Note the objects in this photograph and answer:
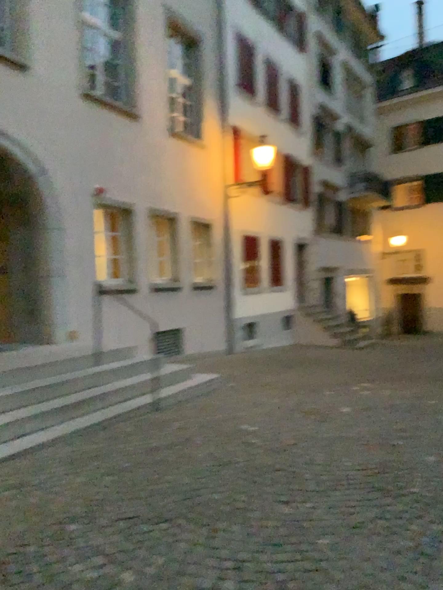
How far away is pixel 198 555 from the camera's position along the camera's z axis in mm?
2615

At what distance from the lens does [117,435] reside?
15.1 ft

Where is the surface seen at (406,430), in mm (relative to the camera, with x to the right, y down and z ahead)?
(1847, 1420, 4914)

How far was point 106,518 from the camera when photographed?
118 inches

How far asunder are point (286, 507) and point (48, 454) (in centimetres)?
202

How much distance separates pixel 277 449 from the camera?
14.4 feet

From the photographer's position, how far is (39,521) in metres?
2.93

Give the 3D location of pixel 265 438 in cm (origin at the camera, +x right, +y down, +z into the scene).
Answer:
(43, 143, 472)

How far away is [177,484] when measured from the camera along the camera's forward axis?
3562 millimetres

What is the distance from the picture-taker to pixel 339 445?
4.52 m

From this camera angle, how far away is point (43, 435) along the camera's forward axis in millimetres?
4395

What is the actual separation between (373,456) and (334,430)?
0.73 meters

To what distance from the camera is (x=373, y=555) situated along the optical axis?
2.67 m

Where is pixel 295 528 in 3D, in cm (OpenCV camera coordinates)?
(45, 144, 296)
